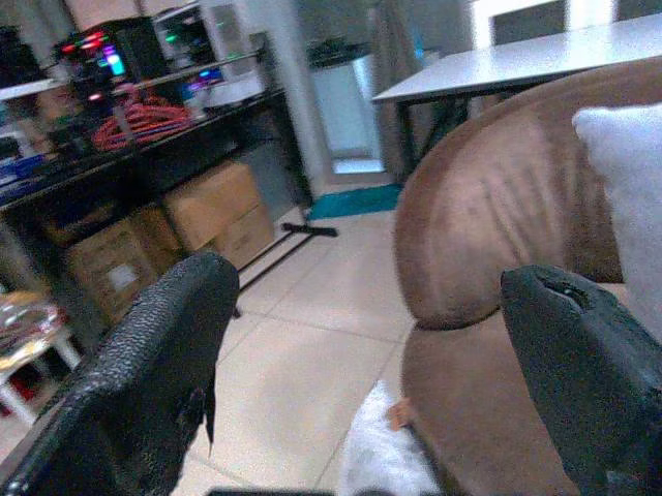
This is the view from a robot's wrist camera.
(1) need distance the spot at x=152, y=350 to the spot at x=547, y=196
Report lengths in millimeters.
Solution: 816 mm
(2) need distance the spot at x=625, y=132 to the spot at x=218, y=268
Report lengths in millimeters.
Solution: 411 mm
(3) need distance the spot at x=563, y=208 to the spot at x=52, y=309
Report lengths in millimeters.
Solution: 1470 mm
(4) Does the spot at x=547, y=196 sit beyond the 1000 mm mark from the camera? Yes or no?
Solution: no
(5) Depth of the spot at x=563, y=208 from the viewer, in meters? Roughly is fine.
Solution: 0.76 m
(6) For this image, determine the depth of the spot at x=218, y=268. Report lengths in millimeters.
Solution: 87 mm
